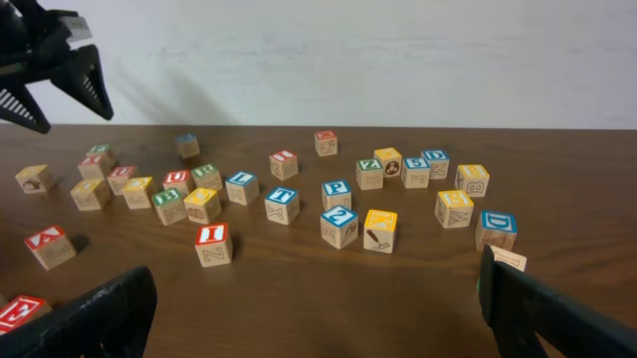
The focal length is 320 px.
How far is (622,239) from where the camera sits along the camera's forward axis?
33.8 cm

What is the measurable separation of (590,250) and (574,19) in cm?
36.5

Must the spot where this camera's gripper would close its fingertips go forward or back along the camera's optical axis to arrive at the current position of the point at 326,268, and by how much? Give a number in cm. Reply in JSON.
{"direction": "forward", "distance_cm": 22.4}

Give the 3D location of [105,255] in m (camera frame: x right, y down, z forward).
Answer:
(-0.232, 0.086, 0.353)

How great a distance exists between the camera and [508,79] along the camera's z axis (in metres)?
0.535

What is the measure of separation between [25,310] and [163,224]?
0.151 m

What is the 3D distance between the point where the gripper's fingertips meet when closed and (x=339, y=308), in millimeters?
204

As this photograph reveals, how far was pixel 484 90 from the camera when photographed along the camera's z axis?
0.551 m

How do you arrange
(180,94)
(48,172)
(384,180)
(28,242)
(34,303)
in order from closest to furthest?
(34,303) < (28,242) < (384,180) < (48,172) < (180,94)

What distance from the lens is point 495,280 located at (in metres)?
0.088

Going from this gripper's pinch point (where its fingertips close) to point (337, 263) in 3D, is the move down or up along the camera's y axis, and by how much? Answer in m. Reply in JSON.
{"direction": "down", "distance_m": 0.051}

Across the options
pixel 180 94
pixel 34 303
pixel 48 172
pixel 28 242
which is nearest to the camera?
pixel 34 303

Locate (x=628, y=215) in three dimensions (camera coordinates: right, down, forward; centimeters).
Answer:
(36.0, 4.3, 36.8)

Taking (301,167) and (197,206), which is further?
(301,167)

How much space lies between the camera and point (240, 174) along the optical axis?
0.423 m

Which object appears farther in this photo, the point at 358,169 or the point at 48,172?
the point at 48,172

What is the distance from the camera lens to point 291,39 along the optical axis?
557 mm

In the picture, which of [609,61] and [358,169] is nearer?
[358,169]

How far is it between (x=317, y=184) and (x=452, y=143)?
0.250 m

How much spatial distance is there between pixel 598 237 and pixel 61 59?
0.577 meters

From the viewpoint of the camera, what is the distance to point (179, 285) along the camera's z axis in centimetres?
31.1

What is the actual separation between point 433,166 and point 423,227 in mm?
103

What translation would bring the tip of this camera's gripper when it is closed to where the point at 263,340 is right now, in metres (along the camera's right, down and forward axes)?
(-0.042, 0.097, 0.165)

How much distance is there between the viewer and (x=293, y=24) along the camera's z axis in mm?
544

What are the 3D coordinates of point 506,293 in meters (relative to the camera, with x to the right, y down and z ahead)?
(0.050, 0.030, 0.083)

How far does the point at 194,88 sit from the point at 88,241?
361 millimetres

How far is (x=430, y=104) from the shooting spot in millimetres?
576
